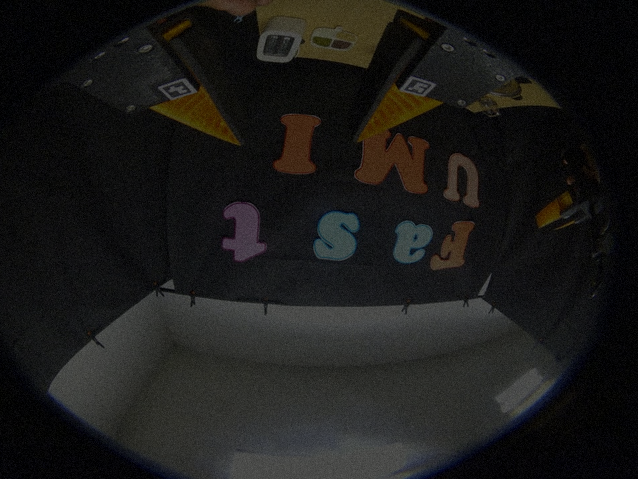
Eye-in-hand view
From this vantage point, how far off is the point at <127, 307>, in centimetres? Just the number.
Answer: 62.3
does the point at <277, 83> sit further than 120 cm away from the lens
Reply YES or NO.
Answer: NO
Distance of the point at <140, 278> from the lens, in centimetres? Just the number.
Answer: 72.1
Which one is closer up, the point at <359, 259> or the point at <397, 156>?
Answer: point at <397, 156>
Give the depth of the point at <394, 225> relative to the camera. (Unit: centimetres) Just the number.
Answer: 85.9
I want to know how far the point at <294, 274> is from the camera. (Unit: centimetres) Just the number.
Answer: 88.8
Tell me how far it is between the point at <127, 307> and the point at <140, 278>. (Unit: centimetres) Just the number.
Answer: 16.8
